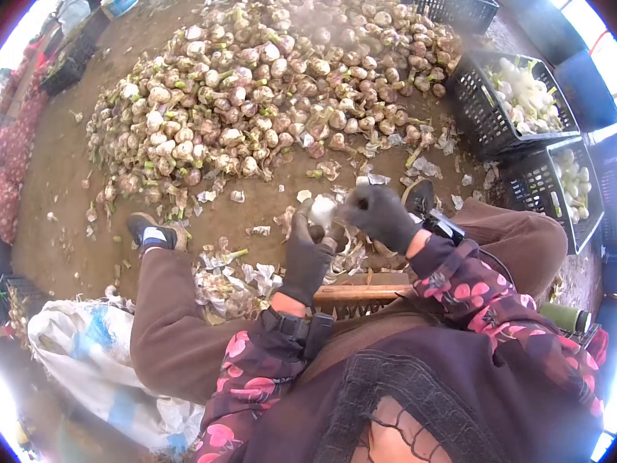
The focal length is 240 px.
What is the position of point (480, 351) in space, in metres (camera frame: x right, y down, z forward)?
(0.152, 0.104, 0.148)

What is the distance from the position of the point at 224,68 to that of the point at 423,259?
0.70 m

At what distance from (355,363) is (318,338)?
125mm

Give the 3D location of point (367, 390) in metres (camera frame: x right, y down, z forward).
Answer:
(0.055, 0.148, 0.180)

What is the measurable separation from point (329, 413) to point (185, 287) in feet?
1.48

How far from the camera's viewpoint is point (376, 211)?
12.69 inches

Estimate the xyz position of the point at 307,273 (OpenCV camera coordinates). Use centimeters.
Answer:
(-0.2, 5.7, 32.4)

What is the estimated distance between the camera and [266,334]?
0.30 meters

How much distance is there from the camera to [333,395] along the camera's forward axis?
0.590 ft

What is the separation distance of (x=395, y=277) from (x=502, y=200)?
1.640 feet

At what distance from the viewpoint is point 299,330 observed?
1.052ft

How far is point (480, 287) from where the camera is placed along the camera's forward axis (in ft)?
0.87

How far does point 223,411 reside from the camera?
0.766ft

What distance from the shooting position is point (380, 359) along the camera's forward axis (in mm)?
195

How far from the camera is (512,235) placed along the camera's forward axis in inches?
12.32

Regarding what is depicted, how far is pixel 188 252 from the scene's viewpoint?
2.068 ft

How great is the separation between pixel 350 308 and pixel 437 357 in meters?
0.31
